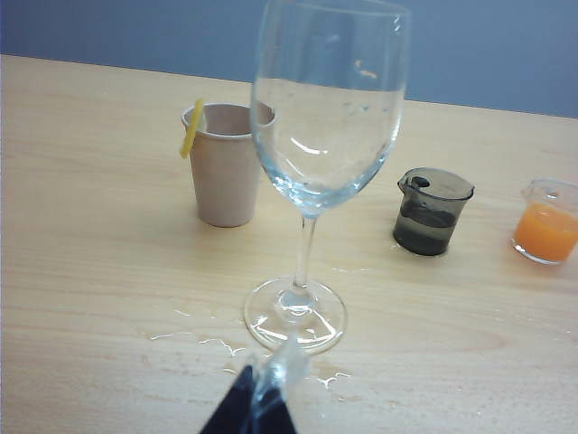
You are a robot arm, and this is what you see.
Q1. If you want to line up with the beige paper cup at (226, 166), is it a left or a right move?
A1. Left, no doubt.

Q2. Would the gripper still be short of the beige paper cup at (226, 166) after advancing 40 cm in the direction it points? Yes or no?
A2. no

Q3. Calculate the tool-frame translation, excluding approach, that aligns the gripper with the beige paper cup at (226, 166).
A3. Move the gripper 5.0 cm left and 4.5 cm down.

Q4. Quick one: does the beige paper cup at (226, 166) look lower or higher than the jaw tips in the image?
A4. In the image, the beige paper cup at (226, 166) appears higher than the jaw tips.

